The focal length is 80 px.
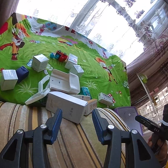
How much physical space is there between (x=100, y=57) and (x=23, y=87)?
2.108 ft

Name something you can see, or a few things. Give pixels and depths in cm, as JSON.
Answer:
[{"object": "striped cushion", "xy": [11, 123], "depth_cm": 8.5}, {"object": "long white box", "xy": [66, 106], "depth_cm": 15.7}]

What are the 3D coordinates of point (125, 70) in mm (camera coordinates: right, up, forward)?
(343, 113, 614)

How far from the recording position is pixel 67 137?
4.78 inches

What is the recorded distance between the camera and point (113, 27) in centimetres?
68.3

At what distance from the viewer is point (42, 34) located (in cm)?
42.9

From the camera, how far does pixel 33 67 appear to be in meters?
0.23

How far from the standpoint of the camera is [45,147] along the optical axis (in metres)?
0.05

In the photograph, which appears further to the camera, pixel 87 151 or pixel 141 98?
pixel 141 98

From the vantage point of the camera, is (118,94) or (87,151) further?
(118,94)

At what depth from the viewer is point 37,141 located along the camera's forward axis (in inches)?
1.94

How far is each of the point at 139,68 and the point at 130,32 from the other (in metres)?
0.55

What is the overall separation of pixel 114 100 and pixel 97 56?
0.42 meters

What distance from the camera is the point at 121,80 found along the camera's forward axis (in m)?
0.63

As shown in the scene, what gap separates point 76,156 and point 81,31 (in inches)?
33.05

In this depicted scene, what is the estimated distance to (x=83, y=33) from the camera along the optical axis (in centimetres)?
68.6

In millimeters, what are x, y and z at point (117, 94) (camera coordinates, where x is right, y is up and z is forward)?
(206, -60, 474)

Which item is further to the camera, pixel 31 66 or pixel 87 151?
pixel 31 66
